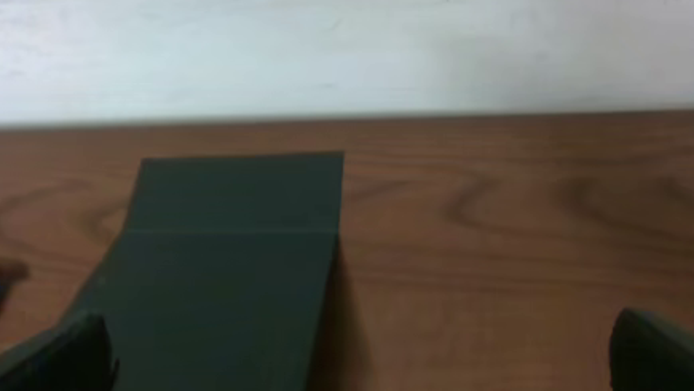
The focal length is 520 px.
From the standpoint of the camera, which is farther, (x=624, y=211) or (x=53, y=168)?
(x=53, y=168)

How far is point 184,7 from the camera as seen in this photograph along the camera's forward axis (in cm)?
41.5

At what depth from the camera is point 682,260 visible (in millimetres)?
377

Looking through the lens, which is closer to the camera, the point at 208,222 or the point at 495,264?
the point at 495,264

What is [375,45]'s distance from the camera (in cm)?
42.3

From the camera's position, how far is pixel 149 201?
48.3 cm

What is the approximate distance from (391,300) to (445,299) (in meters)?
0.041

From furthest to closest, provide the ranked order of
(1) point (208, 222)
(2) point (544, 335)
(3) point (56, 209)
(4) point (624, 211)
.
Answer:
(3) point (56, 209) → (1) point (208, 222) → (4) point (624, 211) → (2) point (544, 335)

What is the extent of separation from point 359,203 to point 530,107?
17.7 cm

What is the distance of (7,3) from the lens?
43.7 cm

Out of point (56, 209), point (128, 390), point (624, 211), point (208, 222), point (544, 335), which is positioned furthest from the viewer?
point (56, 209)

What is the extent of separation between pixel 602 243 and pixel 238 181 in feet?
1.013

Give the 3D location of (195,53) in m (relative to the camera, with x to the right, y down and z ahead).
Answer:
(-0.135, -0.127, 0.456)

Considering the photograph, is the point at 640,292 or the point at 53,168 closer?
the point at 640,292

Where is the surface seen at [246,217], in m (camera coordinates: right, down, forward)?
(-0.088, 0.019, 0.457)

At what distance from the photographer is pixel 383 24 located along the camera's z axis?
0.405m

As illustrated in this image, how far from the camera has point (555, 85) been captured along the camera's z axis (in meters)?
0.435

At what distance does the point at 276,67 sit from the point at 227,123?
87 millimetres

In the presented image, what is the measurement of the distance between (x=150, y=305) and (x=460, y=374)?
237mm

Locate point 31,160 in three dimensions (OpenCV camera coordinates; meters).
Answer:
(-0.326, -0.036, 0.533)

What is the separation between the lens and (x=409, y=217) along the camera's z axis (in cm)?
43.1

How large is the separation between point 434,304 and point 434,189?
97 millimetres

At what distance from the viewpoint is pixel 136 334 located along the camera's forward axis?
1.261ft
